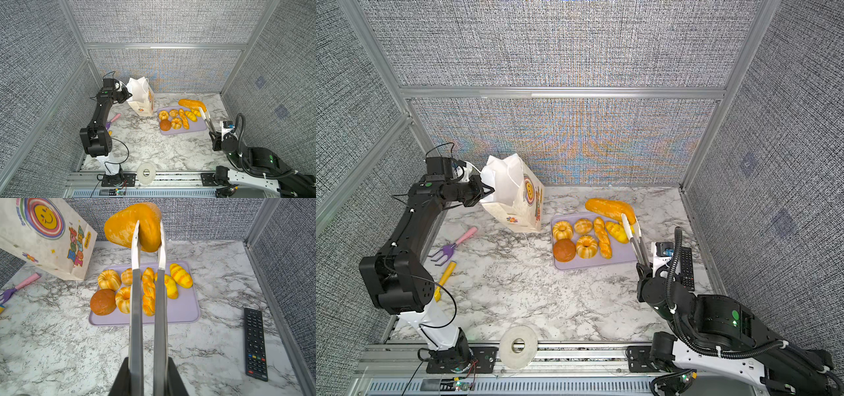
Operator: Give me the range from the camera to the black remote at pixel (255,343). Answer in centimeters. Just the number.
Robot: 35.3
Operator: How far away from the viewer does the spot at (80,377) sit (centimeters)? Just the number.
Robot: 34.4
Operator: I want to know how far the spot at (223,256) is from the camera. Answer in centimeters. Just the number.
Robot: 55.6
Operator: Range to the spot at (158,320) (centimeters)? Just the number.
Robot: 8.5
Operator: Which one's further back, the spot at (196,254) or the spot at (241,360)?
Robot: spot at (196,254)
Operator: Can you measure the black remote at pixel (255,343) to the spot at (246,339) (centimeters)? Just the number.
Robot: 2.1
